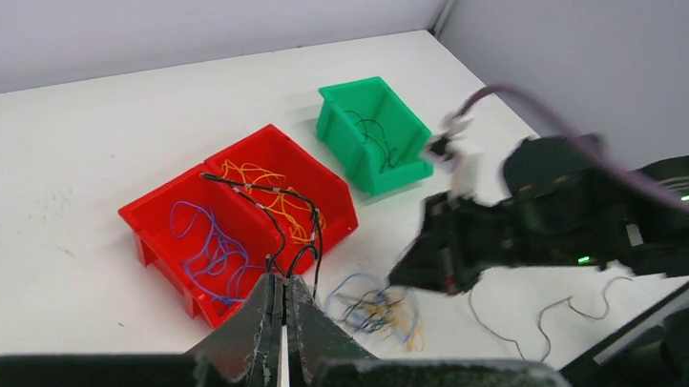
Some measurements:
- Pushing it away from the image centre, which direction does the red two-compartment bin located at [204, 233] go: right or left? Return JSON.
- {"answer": "left"}
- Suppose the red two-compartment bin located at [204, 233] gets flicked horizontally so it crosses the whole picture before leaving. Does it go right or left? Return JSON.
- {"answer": "right"}
